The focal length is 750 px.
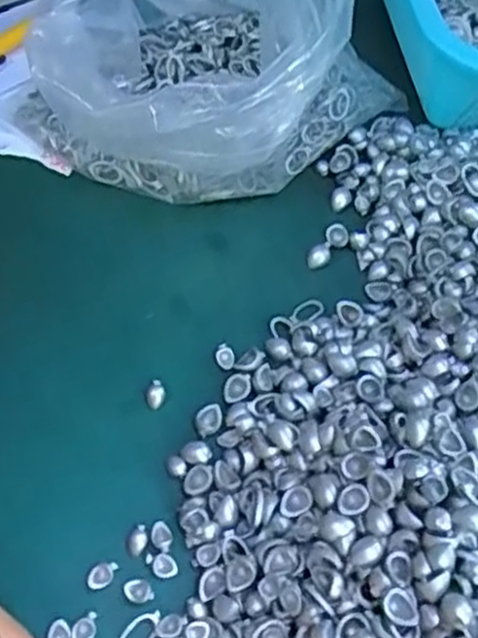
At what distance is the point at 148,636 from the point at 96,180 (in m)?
0.203

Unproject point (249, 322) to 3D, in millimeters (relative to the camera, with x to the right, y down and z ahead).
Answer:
(4, 1, 331)

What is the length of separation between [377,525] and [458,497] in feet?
0.101

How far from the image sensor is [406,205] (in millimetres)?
349

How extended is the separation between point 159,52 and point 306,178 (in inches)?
3.81

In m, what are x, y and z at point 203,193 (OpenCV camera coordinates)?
(-0.016, -0.058, 0.348)

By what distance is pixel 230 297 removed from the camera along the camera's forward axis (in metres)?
0.340

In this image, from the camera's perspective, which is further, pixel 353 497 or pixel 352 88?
pixel 352 88

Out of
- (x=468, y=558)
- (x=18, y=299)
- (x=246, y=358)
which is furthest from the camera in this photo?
(x=18, y=299)

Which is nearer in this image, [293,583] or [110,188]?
[293,583]

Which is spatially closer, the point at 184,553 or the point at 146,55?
the point at 184,553

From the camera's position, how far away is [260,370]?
0.314 metres

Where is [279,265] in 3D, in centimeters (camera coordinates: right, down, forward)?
(1.9, -2.5, 34.7)

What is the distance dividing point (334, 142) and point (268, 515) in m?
0.187

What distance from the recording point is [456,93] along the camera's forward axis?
1.199ft

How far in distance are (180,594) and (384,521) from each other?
7.7 centimetres

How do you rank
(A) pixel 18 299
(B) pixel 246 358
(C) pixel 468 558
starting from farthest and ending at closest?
1. (A) pixel 18 299
2. (B) pixel 246 358
3. (C) pixel 468 558

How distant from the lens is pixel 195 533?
0.280 meters

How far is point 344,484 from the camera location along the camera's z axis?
0.912 ft

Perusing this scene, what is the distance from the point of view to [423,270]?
1.105ft

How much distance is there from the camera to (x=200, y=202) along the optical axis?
35.6 centimetres

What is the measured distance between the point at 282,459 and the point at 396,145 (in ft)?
0.553

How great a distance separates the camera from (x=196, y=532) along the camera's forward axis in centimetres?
28.0
